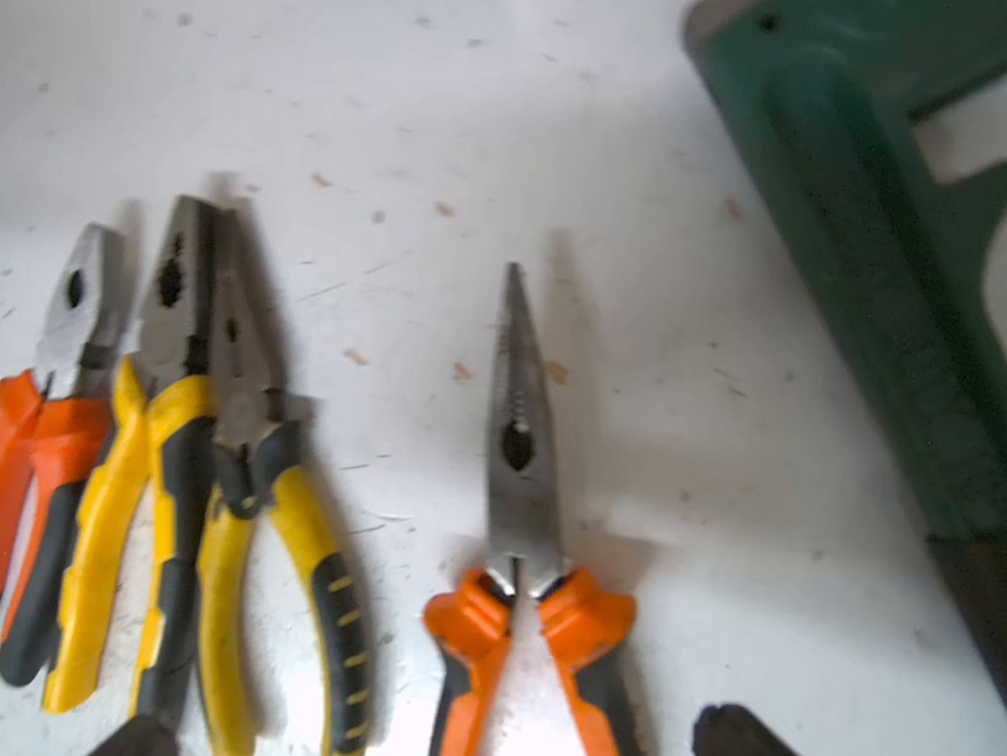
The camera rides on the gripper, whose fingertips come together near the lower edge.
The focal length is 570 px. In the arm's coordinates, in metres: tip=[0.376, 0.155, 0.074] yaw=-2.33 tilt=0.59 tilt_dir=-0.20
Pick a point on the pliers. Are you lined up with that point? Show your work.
Pliers: pixel (528, 571)
Spot straight below the gripper: (491, 655)
Gap right in the picture ≈ 0.008 m
Gap up in the picture ≈ 0.019 m
Picture right, in the arm's axes = (cos(yaw), sin(yaw)) = (cos(-2.33), sin(-2.33)) = (-0.688, -0.725)
Picture up, in the arm's axes = (-sin(yaw), cos(yaw)) = (0.725, -0.688)
Move = gap right × picture right + gap up × picture up = 0.008 × (-0.688, -0.725) + 0.019 × (0.725, -0.688) = (0.008, -0.019) m
Goal = tip + move = (0.376, 0.155) + (0.008, -0.019) = (0.384, 0.136) m
Distance to move = √(0.008² + (-0.019)²) = 0.021 m
Lined up (within 0.02 m)? 0.021 ≥ 0.02, so no
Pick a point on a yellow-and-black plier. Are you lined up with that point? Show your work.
Yellow-and-black plier: pixel (257, 433)
Spot straight below the gripper: (491, 655)
Gap right in the picture ≈ -0.073 m
Gap up in the picture ≈ 0.051 m
Picture right, in the arm's axes = (cos(yaw), sin(yaw)) = (cos(-2.33), sin(-2.33)) = (-0.688, -0.725)
Picture up, in the arm's axes = (-sin(yaw), cos(yaw)) = (0.725, -0.688)
Move = gap right × picture right + gap up × picture up = -0.073 × (-0.688, -0.725) + 0.051 × (0.725, -0.688) = (0.087, 0.018) m
Goal = tip + move = (0.376, 0.155) + (0.087, 0.018) = (0.463, 0.173) m
Distance to move = √(0.087² + 0.018²) = 0.089 m
Lined up (within 0.02 m)? 0.089 ≥ 0.02, so no
